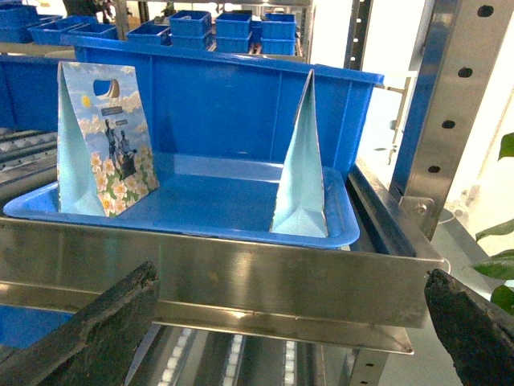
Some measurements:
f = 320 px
Question: What's the approach-axis offset to the shallow blue tray at (202, 186) from the fingertips in mm? Tell me briefly.
Answer: The axial distance from the jaws to the shallow blue tray at (202, 186) is 329 millimetres.

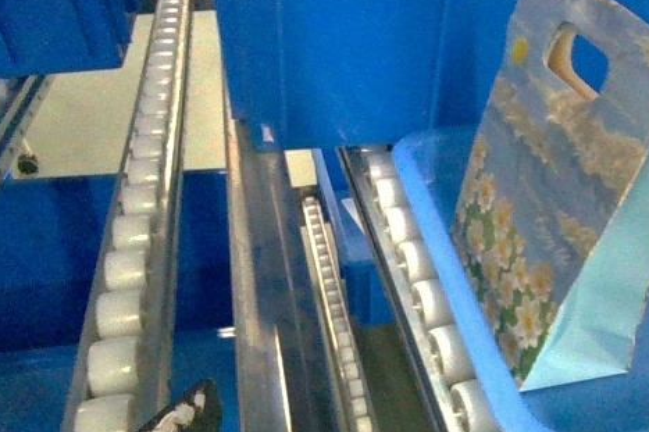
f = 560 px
Question: What's the approach-axis offset to the flower gift bag at (563, 204) from the fingertips in mm? Tell me briefly.
Answer: The axial distance from the jaws to the flower gift bag at (563, 204) is 131 millimetres.

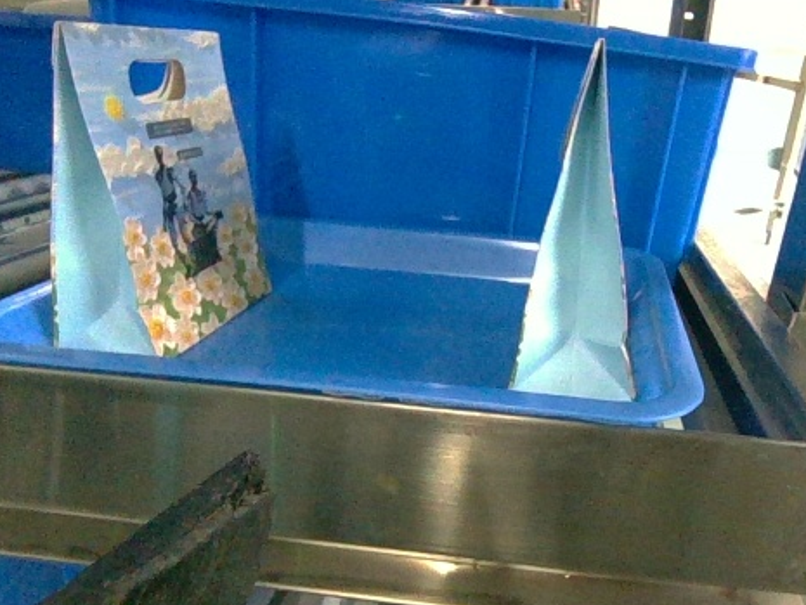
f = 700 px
Question: What's the approach-axis offset to the flower gift bag at (156, 257) from the fingertips in mm? Tell me briefly.
Answer: The axial distance from the jaws to the flower gift bag at (156, 257) is 228 millimetres.

